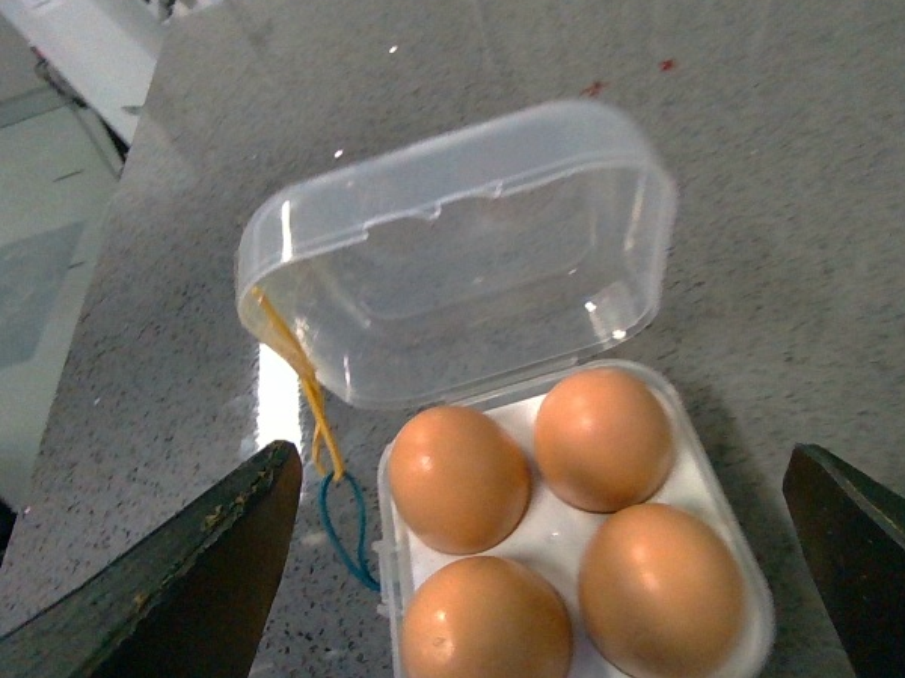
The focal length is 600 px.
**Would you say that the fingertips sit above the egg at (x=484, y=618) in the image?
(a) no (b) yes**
b

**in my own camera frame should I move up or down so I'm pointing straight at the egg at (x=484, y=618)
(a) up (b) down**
b

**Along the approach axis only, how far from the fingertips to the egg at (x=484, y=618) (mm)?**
10 mm

